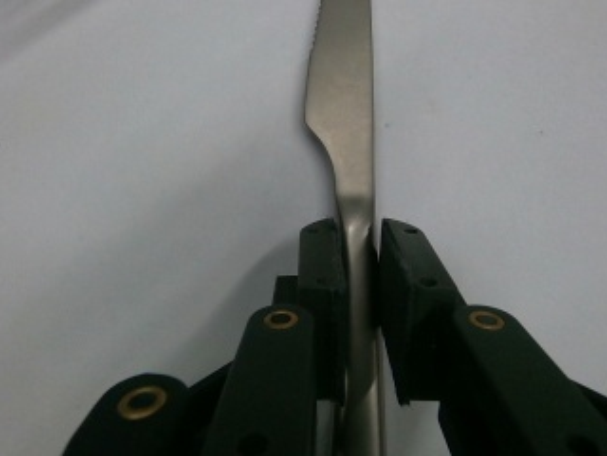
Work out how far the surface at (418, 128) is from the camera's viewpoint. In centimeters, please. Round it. 13 centimeters.
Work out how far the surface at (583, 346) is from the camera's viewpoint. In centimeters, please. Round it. 11 centimeters.
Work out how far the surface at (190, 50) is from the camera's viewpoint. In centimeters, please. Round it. 14 centimeters.
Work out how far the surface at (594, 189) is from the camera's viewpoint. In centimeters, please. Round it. 12 centimeters.
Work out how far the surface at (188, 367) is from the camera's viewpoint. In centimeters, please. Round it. 11 centimeters.
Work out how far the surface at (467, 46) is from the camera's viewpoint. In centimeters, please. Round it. 14 centimeters.
